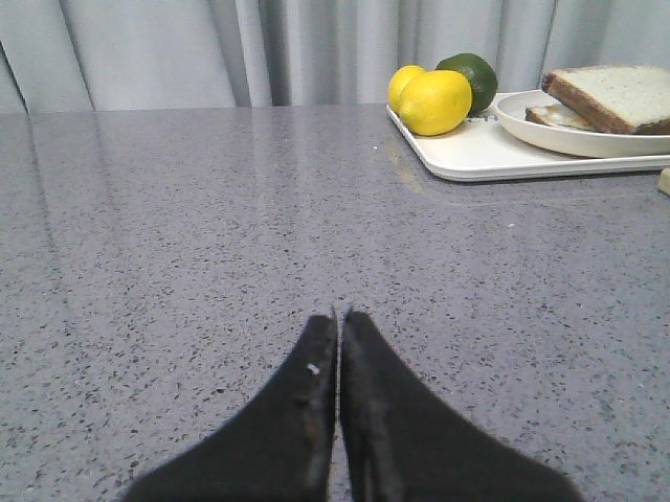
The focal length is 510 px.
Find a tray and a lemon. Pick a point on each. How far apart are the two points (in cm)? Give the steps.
Tray: pixel (477, 152), depth ~ 47.6 cm
Lemon: pixel (436, 99), depth ~ 49.5 cm
Gap in the image plane ~ 6.4 cm
Depth gap = 49.5 - 47.6 = 1.9 cm
Straight-line distance = sqrt(gap in the image plane**2 + depth gap**2) = sqrt(6.4**2 + 1.9**2) = 6.7 cm
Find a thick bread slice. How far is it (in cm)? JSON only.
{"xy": [624, 99], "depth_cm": 43.9}
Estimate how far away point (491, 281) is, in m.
0.28
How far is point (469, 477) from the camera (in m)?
0.06
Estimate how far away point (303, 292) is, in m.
0.28
